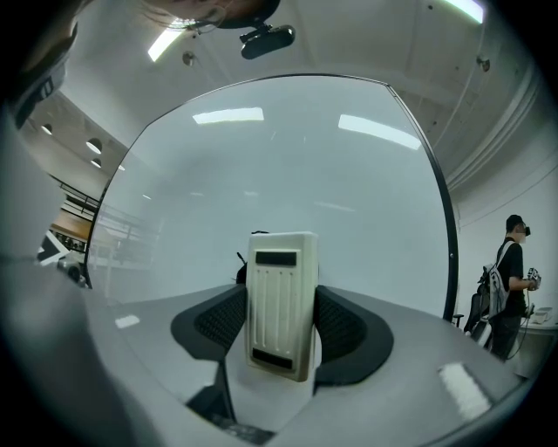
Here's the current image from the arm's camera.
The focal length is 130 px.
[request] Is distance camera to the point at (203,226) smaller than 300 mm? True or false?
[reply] True
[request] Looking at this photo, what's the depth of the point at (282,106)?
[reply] Roughly 209 mm
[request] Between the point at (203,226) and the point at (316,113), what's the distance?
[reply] Roughly 255 mm
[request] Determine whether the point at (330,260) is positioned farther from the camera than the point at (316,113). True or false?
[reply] False
